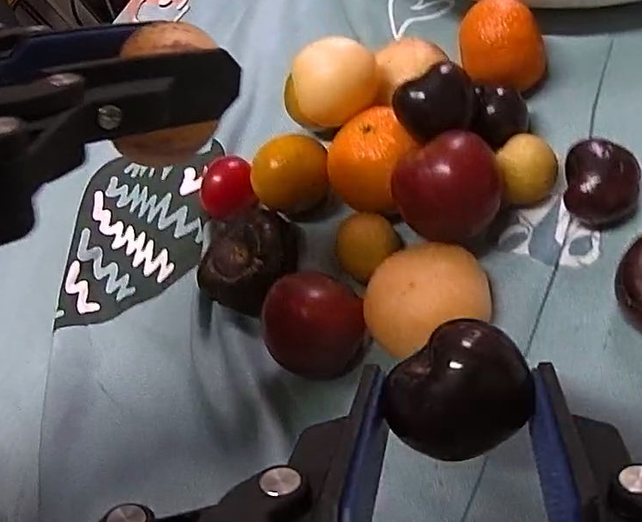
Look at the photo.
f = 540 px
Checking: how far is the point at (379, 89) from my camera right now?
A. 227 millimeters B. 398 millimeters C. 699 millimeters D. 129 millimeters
A.

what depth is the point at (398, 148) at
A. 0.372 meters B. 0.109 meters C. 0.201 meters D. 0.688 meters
C.

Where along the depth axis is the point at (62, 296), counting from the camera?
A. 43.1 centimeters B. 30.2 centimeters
B.

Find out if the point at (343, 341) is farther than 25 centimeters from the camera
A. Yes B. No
B.

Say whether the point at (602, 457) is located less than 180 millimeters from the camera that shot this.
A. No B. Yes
B.

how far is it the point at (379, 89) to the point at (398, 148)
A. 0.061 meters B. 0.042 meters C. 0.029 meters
B.

